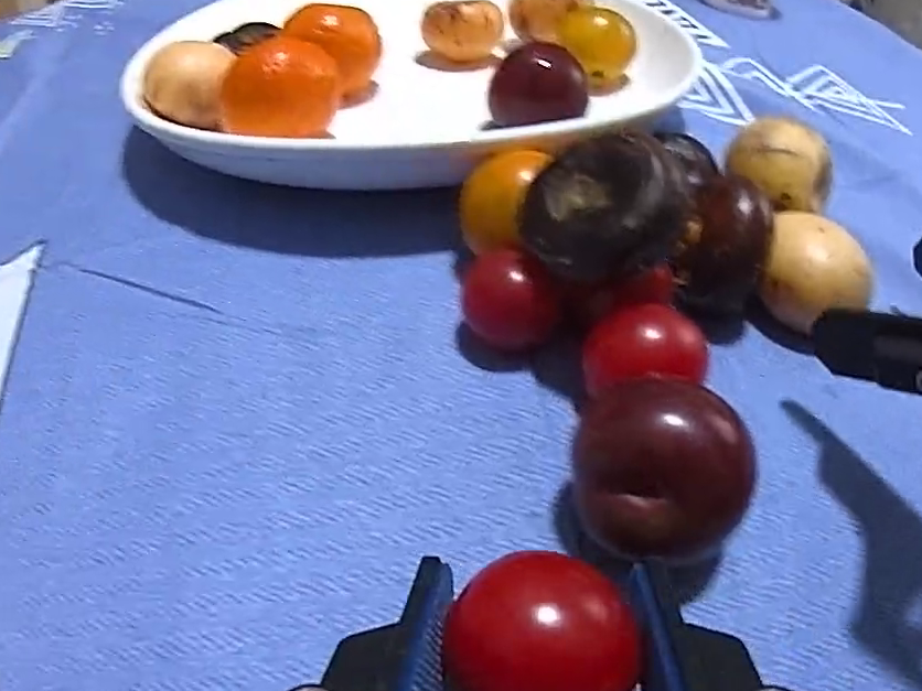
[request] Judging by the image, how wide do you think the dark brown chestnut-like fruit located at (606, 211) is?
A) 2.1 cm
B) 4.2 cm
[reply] B) 4.2 cm
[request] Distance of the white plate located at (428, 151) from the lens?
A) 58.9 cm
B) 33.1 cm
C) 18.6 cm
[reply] C) 18.6 cm
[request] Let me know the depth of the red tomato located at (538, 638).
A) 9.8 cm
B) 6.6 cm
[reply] A) 9.8 cm
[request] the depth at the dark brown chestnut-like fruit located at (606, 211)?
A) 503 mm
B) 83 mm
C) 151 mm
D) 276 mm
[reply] C) 151 mm
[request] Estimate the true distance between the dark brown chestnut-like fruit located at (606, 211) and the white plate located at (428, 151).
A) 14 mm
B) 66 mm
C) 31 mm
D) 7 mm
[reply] B) 66 mm
